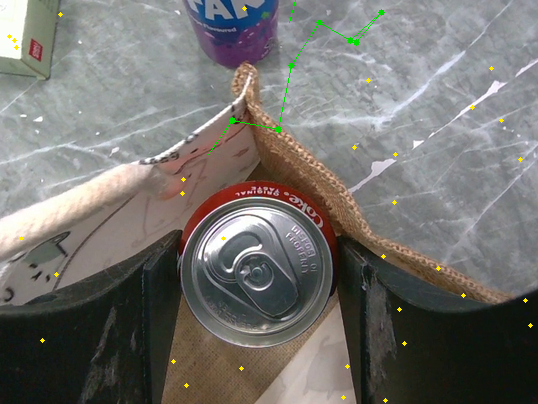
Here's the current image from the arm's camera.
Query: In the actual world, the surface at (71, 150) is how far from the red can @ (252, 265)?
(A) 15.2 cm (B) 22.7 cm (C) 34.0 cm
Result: B
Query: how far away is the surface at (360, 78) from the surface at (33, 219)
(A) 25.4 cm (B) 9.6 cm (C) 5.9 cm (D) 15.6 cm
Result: A
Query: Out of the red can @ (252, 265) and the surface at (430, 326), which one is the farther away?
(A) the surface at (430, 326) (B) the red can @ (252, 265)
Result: B
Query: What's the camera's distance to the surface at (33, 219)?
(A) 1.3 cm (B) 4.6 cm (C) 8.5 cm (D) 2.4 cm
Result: C
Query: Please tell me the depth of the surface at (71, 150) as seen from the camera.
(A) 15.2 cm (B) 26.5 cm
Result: B
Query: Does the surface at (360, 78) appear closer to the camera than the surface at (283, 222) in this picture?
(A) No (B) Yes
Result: A
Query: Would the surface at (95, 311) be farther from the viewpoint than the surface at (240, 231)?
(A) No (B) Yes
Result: A
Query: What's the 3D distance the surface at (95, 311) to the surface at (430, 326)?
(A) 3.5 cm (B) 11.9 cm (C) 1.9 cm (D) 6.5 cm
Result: D
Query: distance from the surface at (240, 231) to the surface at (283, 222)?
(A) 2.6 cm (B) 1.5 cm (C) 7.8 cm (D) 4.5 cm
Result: B
